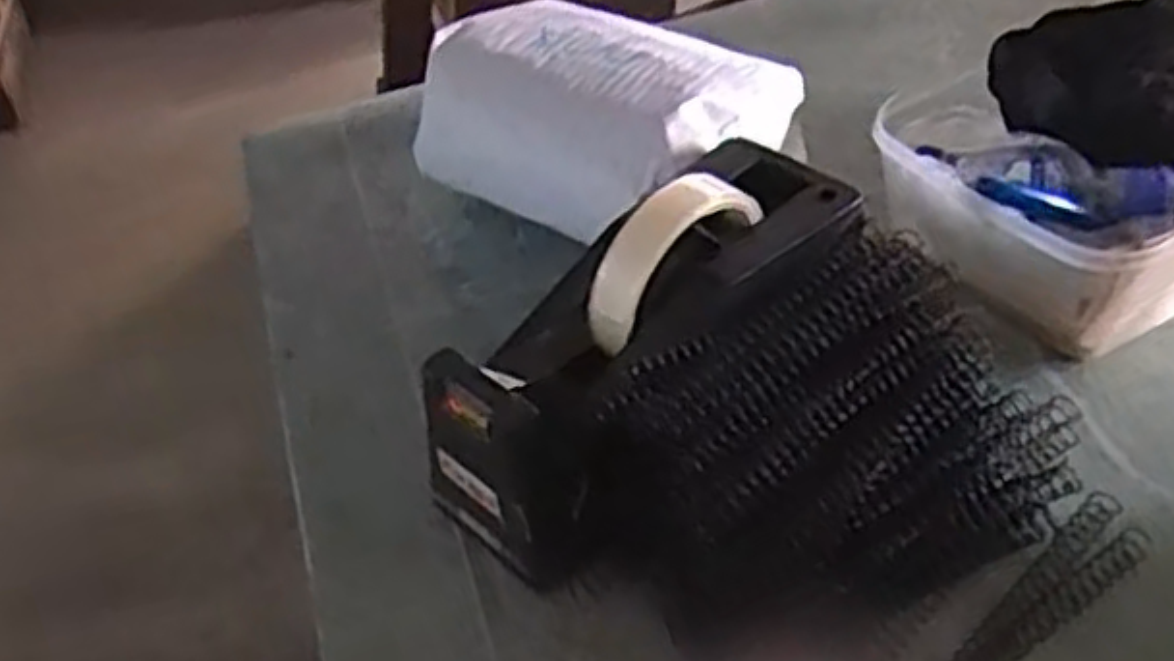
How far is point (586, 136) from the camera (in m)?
0.582
